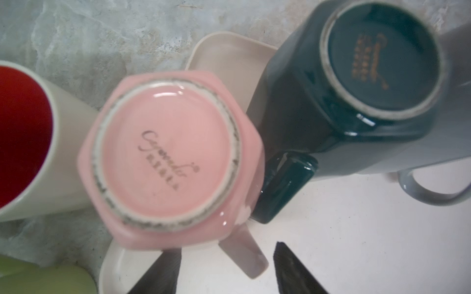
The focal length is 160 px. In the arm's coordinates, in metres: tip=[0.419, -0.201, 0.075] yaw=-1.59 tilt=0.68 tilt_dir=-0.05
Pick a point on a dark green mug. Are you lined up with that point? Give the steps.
Dark green mug: at (350, 90)
Going straight down, the gripper lands at: (224, 228)
Error right in the image ≈ 0.042 m
Error up in the image ≈ 0.063 m
Image right, in the arm's axes = (cos(yaw), sin(yaw)) = (cos(-1.59), sin(-1.59)) = (-0.019, -1.000)
Image up, in the arm's axes = (-sin(yaw), cos(yaw)) = (1.000, -0.019)
Move = error right × image right + error up × image up = 0.042 × (-0.019, -1.000) + 0.063 × (1.000, -0.019) = (0.062, -0.043) m
Target = tip + move = (0.419, -0.201) + (0.062, -0.043) = (0.481, -0.244) m
Length of the move = √(0.062² + (-0.043)²) = 0.075 m
Lined up (within 0.02 m)? 0.075 ≥ 0.02, so no
